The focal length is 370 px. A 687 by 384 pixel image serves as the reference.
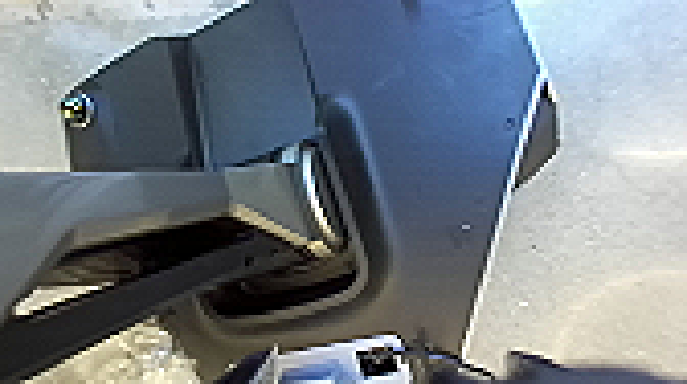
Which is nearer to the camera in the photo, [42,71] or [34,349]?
[34,349]

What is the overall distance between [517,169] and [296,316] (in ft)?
0.934

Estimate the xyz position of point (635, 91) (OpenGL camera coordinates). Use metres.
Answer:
(0.492, 0.169, -0.619)

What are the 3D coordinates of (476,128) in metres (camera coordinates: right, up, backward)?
(0.140, 0.067, -0.387)

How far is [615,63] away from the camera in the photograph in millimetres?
625

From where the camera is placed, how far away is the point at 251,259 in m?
0.283

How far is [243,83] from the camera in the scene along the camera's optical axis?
0.514 metres

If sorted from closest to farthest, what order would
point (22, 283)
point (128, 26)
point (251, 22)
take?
point (22, 283), point (251, 22), point (128, 26)

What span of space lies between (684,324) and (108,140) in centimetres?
95.2

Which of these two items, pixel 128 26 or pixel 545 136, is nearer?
pixel 545 136

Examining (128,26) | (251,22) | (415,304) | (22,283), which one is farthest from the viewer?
(128,26)

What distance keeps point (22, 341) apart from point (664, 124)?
0.818m

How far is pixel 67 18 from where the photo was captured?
3.167ft

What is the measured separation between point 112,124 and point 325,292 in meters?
0.421

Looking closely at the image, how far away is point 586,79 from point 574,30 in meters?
0.089

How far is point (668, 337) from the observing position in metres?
0.599

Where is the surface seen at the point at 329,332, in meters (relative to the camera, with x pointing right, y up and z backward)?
(-0.015, -0.153, -0.399)

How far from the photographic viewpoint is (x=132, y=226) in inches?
7.23

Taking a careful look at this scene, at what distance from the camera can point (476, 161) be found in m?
0.381

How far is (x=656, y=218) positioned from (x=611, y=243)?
3.00 inches

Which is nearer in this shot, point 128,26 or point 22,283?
point 22,283

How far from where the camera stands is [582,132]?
0.637m

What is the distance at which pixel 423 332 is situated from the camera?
368 mm
